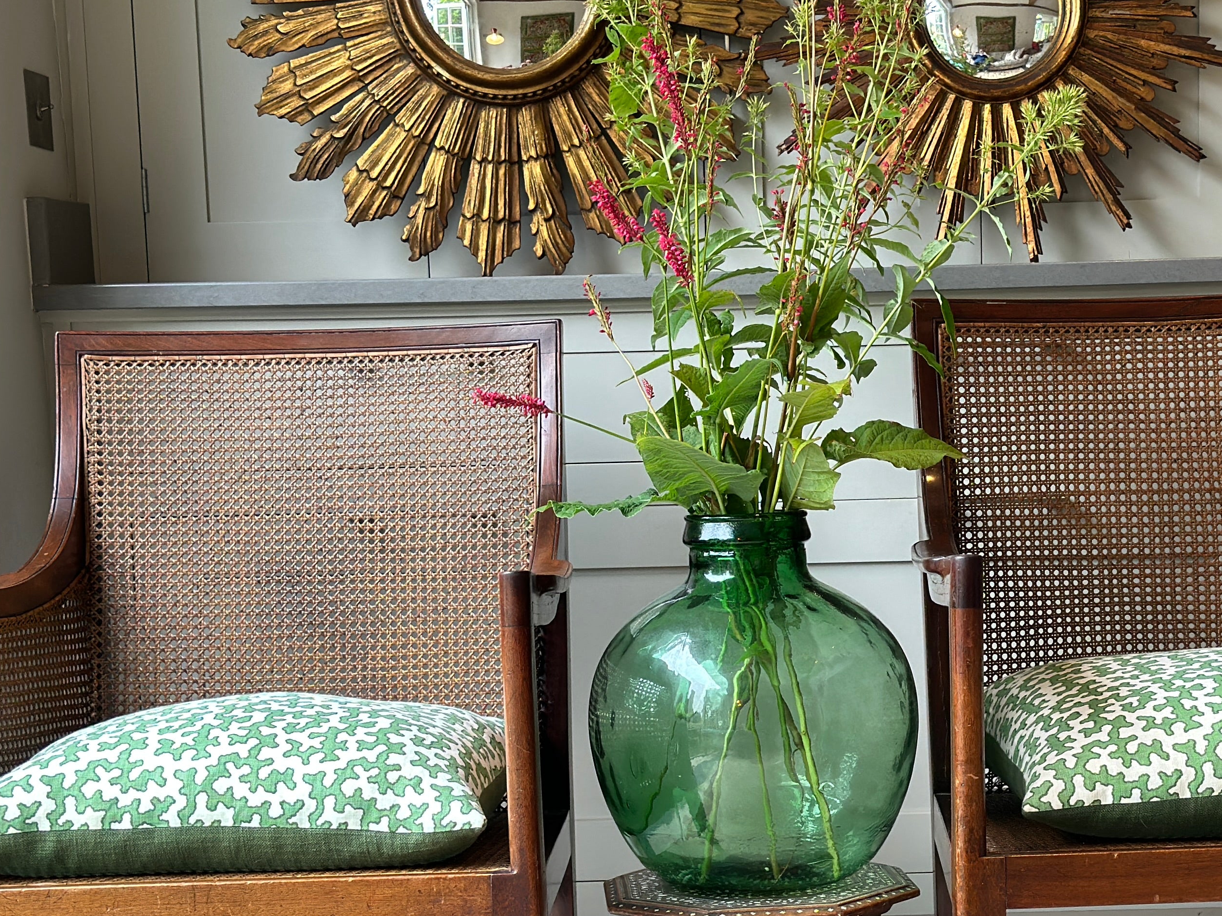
- Which lies at a shorter distance from the camera: the caned chair back located at <309, 512> or the green glass demijohn vase located at <755, 720>?
- It looks like the green glass demijohn vase is nearer.
- Am I right that the green glass demijohn vase located at <755, 720> is wider than 0.5 m? Yes or no?
- no
- I'm about to grab the caned chair back located at <309, 512>. How wide is it? No need to be exact.
- roughly 0.5 m
